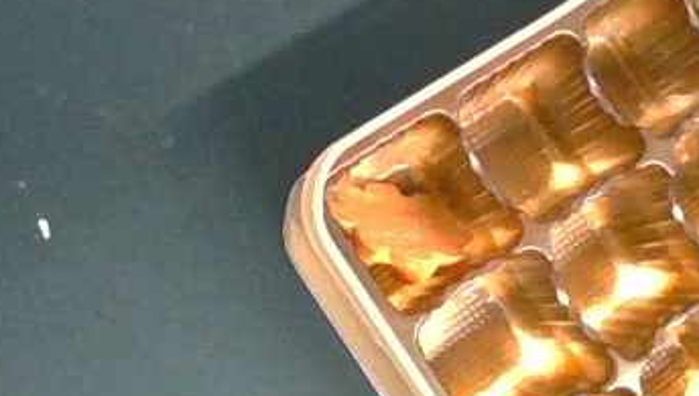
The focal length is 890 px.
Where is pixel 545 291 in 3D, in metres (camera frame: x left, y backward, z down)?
(-0.054, -0.244, 0.026)

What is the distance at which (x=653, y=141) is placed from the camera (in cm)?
23.7

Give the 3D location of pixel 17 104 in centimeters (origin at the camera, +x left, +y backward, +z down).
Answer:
(9.7, -26.1, -2.7)

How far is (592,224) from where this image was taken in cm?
28.0

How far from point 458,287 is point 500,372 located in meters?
0.055

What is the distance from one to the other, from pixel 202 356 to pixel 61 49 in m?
0.100

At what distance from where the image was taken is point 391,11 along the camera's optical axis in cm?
28.5

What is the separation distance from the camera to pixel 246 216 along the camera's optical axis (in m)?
0.269

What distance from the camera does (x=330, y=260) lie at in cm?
21.8

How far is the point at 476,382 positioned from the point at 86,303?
4.63 inches

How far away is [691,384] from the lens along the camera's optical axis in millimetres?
284

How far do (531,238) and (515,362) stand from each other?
60 millimetres

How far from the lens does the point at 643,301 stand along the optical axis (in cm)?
26.9

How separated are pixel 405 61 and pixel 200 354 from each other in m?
0.111

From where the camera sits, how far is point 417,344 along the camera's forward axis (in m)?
0.218

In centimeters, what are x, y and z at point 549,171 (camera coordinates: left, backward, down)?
(-6.4, -27.9, -0.8)

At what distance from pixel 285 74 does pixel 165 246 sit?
0.064 metres

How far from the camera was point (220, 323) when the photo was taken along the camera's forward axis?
0.264 m
